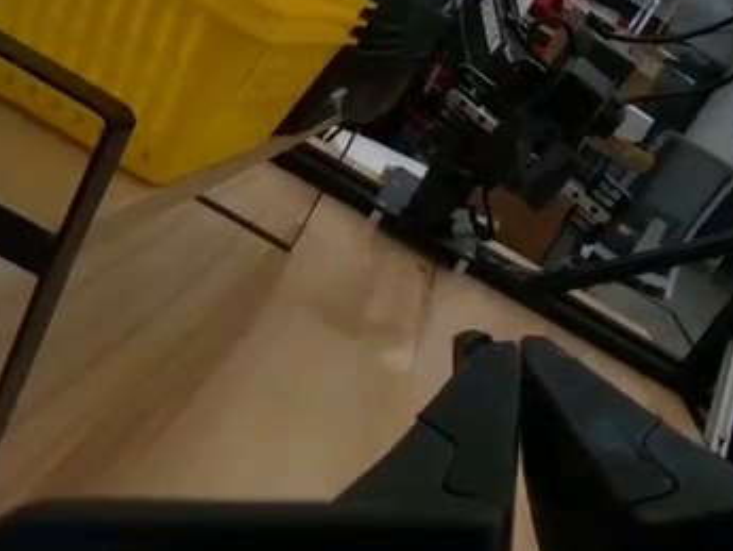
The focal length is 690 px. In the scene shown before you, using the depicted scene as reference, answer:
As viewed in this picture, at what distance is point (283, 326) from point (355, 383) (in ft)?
0.21

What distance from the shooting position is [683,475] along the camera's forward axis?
0.199ft

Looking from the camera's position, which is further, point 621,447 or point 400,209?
point 400,209

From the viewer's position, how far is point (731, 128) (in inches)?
183.08

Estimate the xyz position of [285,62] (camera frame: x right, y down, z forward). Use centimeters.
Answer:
(-2.6, -7.1, 23.4)

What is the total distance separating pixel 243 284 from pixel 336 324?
0.244 ft

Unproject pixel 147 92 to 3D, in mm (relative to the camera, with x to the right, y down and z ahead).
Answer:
(-62, -52, 205)

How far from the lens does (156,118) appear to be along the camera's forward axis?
207mm

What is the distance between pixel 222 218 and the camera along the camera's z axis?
586 mm

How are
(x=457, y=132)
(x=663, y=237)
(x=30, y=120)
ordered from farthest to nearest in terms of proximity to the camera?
(x=663, y=237)
(x=457, y=132)
(x=30, y=120)

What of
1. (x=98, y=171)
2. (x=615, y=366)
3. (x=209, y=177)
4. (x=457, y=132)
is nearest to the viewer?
(x=98, y=171)

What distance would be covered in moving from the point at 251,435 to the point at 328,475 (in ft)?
0.15

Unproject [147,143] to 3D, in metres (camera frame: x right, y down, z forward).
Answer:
(-0.063, -0.039, 0.212)

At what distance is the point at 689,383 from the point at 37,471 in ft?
2.35

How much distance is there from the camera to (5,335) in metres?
0.36

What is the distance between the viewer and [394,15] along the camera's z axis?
0.39 m

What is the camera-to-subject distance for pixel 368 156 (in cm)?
93.3

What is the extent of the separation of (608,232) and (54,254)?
1.640 ft

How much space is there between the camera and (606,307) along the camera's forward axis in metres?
0.90

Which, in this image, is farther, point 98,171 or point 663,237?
point 663,237

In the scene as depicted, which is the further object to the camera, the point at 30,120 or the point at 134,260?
the point at 134,260

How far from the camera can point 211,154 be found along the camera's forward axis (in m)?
0.24

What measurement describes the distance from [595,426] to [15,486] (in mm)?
278
